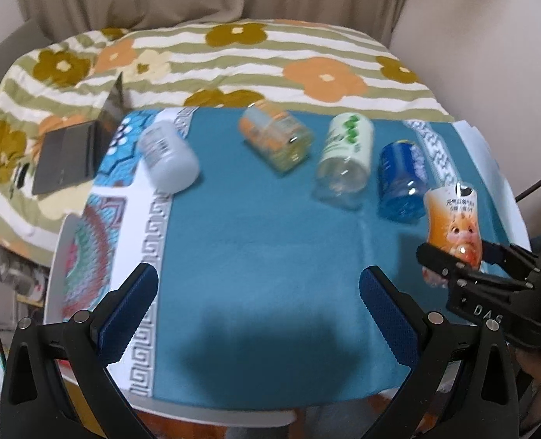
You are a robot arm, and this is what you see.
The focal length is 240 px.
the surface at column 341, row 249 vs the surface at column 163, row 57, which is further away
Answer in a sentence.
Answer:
The surface at column 163, row 57 is farther.
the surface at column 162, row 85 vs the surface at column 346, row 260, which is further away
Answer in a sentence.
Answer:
The surface at column 162, row 85 is farther.
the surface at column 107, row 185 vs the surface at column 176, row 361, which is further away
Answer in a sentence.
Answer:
The surface at column 107, row 185 is farther.
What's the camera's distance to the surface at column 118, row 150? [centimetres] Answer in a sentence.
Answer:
It's roughly 29.5 centimeters from the lens.
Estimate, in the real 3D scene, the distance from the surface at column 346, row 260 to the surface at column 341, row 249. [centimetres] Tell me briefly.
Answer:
1.5 centimeters or so.
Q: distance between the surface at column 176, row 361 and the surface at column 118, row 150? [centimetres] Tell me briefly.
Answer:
roughly 29.7 centimeters
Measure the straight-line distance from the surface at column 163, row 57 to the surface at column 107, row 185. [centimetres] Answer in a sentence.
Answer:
I'd say 75.8 centimeters.
